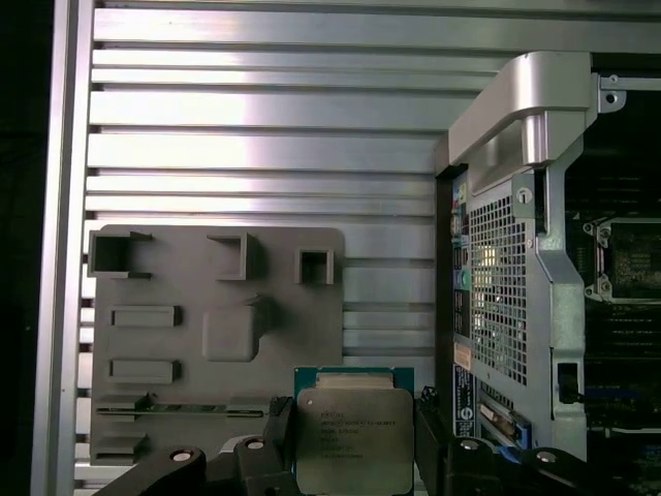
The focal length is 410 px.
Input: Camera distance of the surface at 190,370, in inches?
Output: The camera is 14.1 inches from the surface at 190,370.
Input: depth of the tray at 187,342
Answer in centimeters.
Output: I'd estimate 35.9 centimeters.
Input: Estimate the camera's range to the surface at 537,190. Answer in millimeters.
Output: Looks like 222 millimeters.
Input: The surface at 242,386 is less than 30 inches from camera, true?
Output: Yes
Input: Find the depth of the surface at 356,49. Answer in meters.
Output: Depth: 0.381 meters.
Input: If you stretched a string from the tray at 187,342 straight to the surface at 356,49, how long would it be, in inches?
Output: About 12.2 inches apart.
